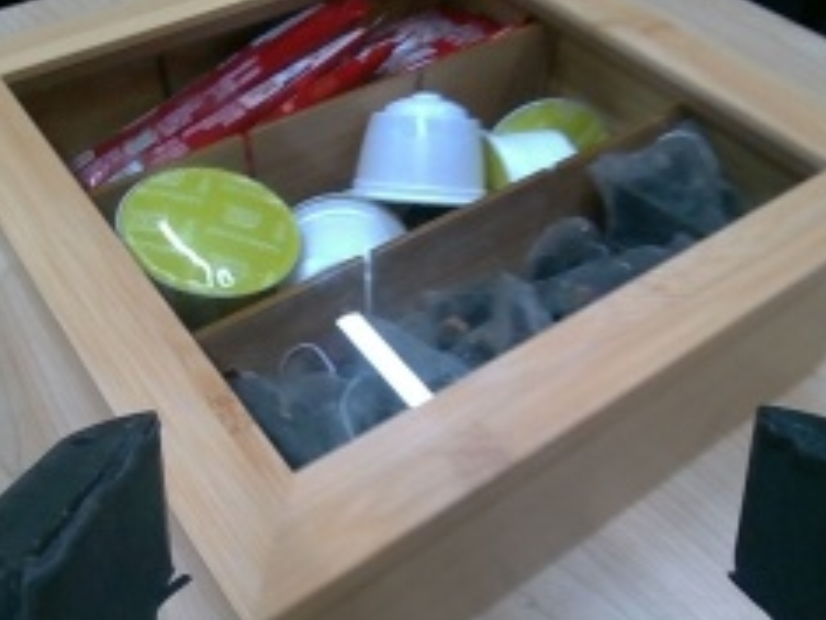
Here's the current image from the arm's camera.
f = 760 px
**From this photo, how wide is the cup at (x=421, y=166) in cm? Digits only.**
4.0

**Based on this photo, what's the distance between the cup at (x=421, y=166) and the box at (x=365, y=544) in cm? Digits only.**
14.6

**Camera-to-cup at (x=421, y=166) range in cm? Digits only.**
24.7

